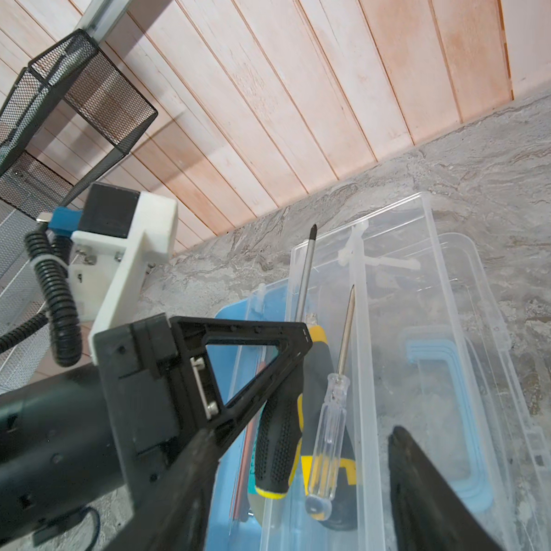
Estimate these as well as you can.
- How deep is the light-blue handle at pixel <464, 413> relative to the fingertips, in the gripper's pointing direction in inches?
- About 4.5 inches along the axis.
- The gripper needs to line up with the light-blue handle at pixel <464, 413>; what side-to-side move does that take in inches?
- Maybe 5.6 inches to the right.
